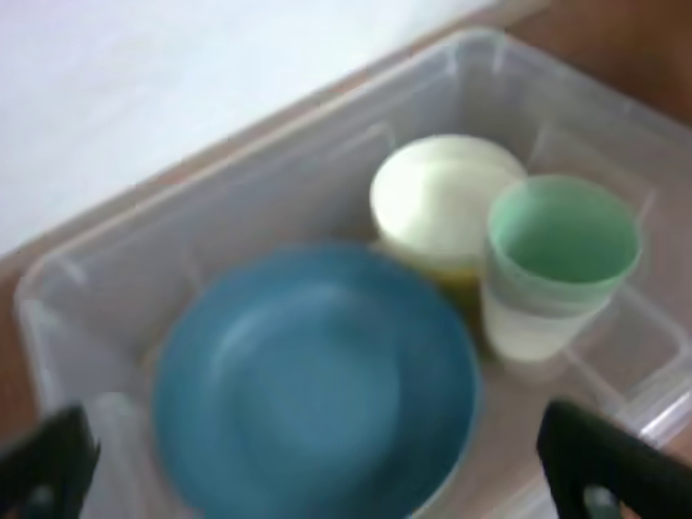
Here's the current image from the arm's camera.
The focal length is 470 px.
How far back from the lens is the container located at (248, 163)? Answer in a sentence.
The container located at (248, 163) has a depth from the camera of 32.8 centimetres.
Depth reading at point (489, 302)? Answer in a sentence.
Relative to the camera, point (489, 302) sits at a depth of 30.9 centimetres.
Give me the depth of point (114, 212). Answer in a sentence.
The camera is separated from point (114, 212) by 51.5 centimetres.
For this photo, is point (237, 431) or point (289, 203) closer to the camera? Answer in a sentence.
Point (237, 431) and point (289, 203) differ in depth, and the closer of them is point (237, 431).
